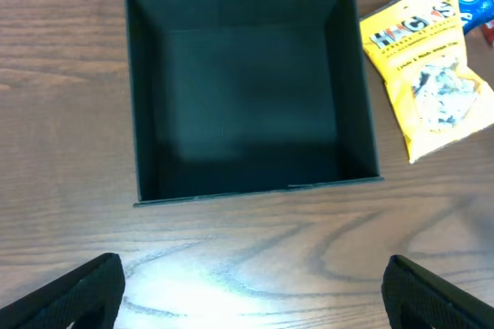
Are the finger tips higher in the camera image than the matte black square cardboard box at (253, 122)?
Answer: No.
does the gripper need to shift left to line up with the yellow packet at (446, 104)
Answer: no
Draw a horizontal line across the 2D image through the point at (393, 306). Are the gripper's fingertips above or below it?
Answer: The gripper's fingertips appear above the point at (393, 306) in the 2D image.
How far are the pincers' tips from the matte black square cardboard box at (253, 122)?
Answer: Something like 23.2 centimeters.
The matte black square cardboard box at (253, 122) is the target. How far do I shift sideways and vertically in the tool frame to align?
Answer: The gripper should go 0.3 centimeters right and 2.6 centimeters down.
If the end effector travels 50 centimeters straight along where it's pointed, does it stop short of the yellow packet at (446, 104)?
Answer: no
